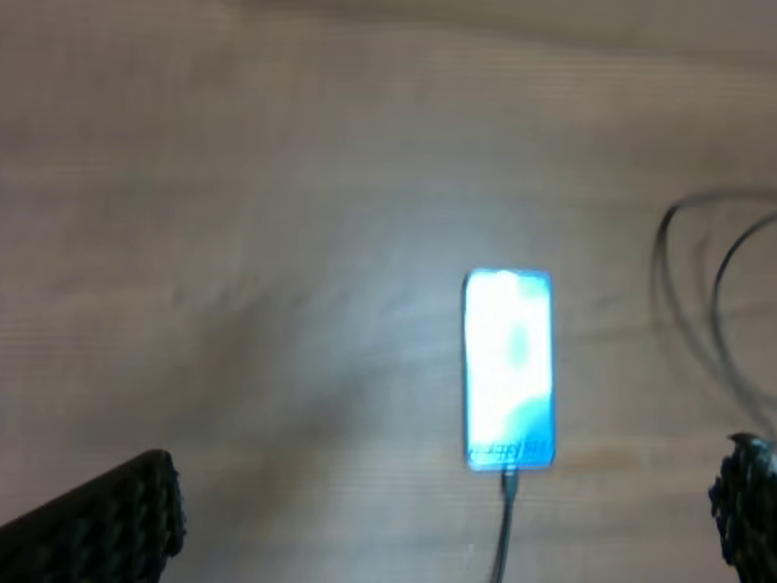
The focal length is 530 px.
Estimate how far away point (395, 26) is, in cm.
47.2
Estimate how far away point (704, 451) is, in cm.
47.3
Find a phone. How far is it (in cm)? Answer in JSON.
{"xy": [509, 358], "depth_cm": 44.0}
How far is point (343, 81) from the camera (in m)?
0.46
